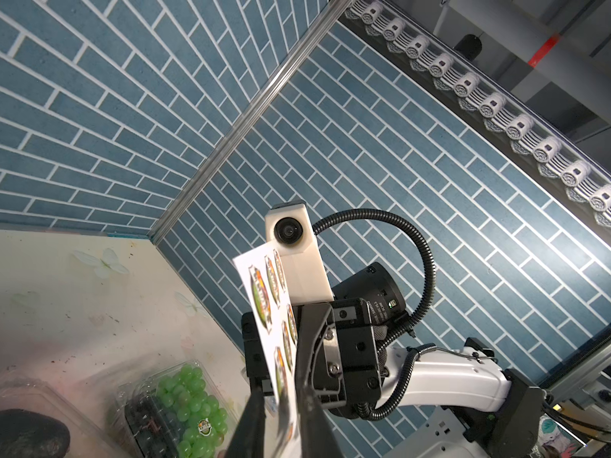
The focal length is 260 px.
Find the real distance, not the image one, between pixel (152, 91) and pixel (525, 424). Roughly is fine. Say it as you would aloud.
Thirty inches

Which of the two, pixel (224, 327) or pixel (98, 126), is further from the camera?
Pixel (224, 327)

Is the camera more than 5.6 inches away from pixel (525, 424)?
Yes

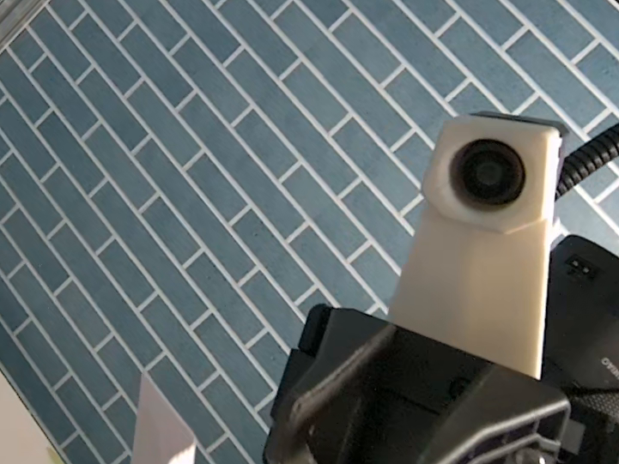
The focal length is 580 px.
Find the real distance, not the image one, between pixel (214, 430) and pixel (438, 105). Roughly is fine. Say it as you would aloud.
Eighteen inches

Which of the two, pixel (438, 105) or pixel (482, 203), is further from the camera?
Pixel (438, 105)

Is the camera more than 20 inches away from pixel (214, 430)?
Yes

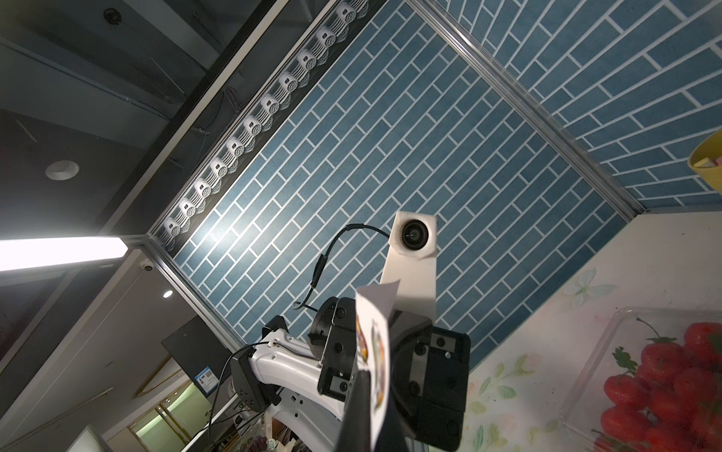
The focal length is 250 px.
Find the real distance, not the image one, between pixel (591, 303) and pixel (325, 118). Roughly is fine. Say it as you would aloud.
Thirty inches

Which of the two, pixel (325, 118) or pixel (484, 377), is further from the camera?
Pixel (325, 118)

Is the camera more than 30 inches away from pixel (588, 311)?
No

